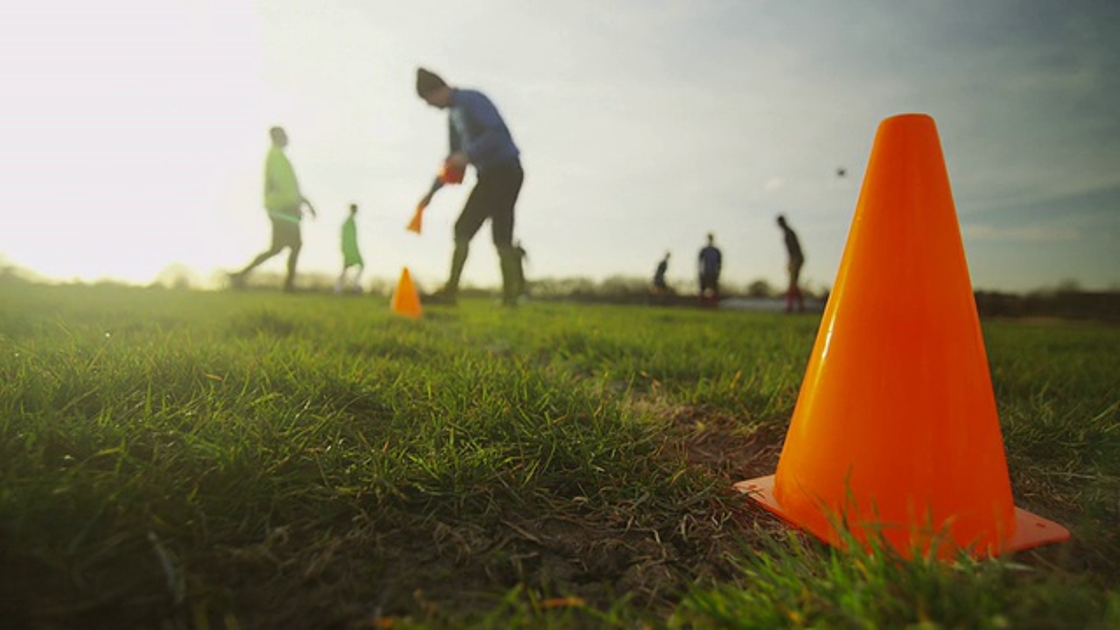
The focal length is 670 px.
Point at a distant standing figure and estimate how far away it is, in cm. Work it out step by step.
Location: (490, 172)
Edge pixels: (462, 88), (506, 305)
Size in pixels = √((506 - 462)² + (305 - 88)²) = 221 px
Real size ≈ 150.4 cm
Depth = focal length · real size / size in pixels = 670 · 150.4 / 221 = 456.0 cm
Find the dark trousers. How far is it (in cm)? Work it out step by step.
Location: (501, 223)
Edge pixels: (499, 165), (504, 298)
Size in pixels = √((504 - 499)² + (298 - 165)²) = 133 px
Real size ≈ 93.5 cm
Depth = focal length · real size / size in pixels = 670 · 93.5 / 133 = 471.0 cm
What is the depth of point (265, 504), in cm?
156.4
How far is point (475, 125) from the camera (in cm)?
454.1
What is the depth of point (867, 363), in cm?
164.9
